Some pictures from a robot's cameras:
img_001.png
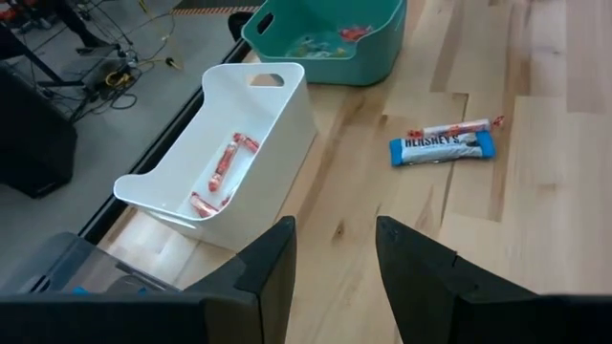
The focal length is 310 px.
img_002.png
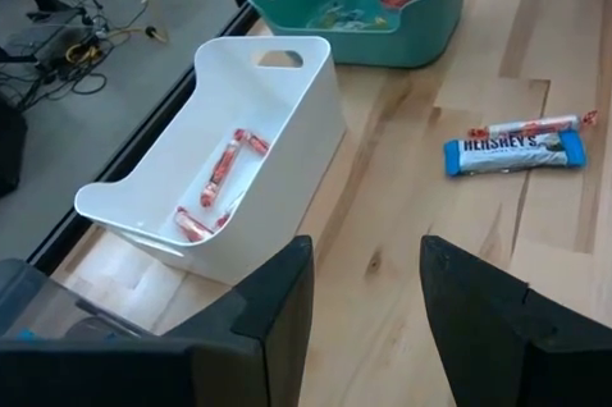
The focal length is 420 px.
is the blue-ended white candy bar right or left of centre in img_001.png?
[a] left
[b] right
[b]
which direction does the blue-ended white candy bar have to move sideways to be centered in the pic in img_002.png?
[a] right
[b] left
[b]
